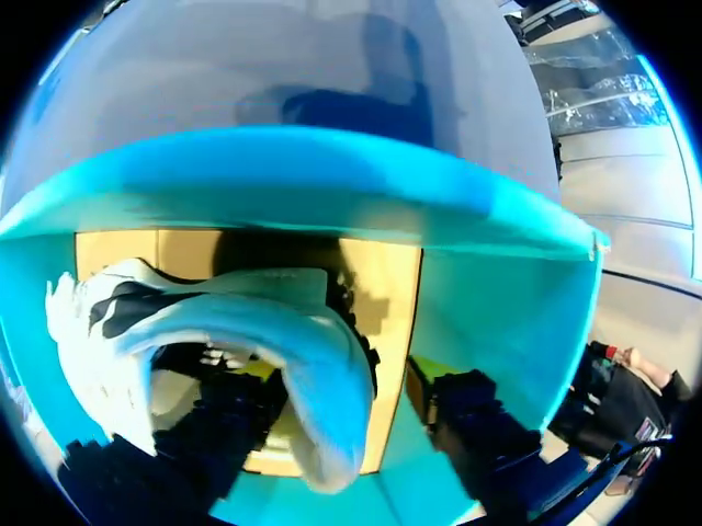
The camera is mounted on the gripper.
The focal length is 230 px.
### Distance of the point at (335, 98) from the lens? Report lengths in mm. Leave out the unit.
151

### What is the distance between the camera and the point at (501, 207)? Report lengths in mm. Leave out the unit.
37

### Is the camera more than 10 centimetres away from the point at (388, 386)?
yes

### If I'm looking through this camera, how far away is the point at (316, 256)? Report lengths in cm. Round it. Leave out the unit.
16

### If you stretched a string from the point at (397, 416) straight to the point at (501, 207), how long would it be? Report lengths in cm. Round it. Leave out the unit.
22

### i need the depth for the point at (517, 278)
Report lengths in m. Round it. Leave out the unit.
0.08

